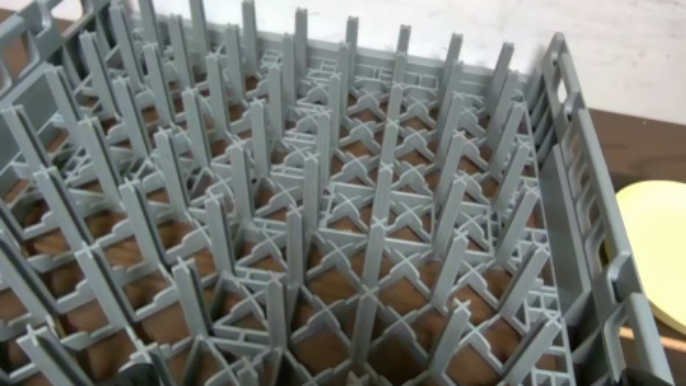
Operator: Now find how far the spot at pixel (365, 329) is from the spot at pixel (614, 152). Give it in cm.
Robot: 39.5
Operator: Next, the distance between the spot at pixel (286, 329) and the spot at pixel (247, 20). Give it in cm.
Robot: 34.6
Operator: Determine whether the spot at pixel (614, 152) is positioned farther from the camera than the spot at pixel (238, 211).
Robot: yes
